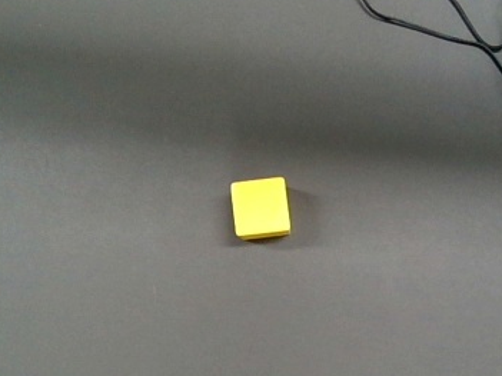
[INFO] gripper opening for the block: 5.4 centimetres
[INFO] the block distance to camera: 50.8 centimetres
